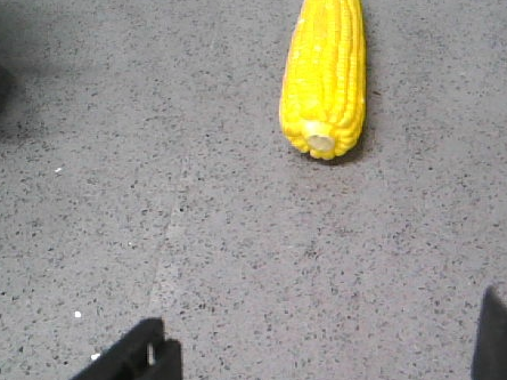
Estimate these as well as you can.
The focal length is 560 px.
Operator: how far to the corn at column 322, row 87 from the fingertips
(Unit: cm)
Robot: 23.3 centimetres
